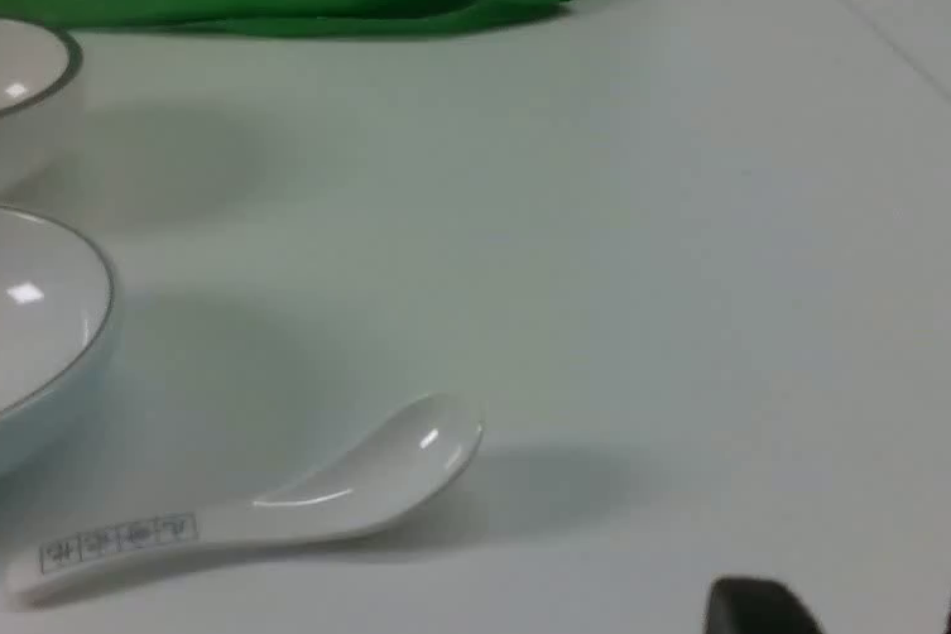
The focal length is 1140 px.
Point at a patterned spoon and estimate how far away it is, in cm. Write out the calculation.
Pixel: (250, 517)
Edges: (24, 608), (482, 433)
Span in the image = √((482 - 24)² + (608 - 433)²) = 490 px
Real span ≈ 12.9 cm
Distance = focal length · real span / span in the image = 1140 · 12.9 / 490 = 30.0 cm
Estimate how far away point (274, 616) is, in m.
0.298
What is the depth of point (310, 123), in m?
0.534
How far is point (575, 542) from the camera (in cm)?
32.1
